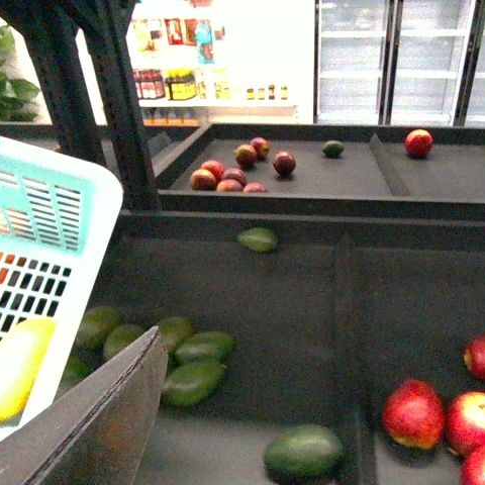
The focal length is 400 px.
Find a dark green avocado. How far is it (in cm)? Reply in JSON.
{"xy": [303, 451], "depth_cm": 47.7}
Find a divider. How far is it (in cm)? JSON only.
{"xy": [345, 334], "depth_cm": 68.5}
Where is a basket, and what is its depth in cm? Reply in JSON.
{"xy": [57, 232], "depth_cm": 48.6}
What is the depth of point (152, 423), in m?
0.093
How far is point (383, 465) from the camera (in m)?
0.501
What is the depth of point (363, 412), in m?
0.551
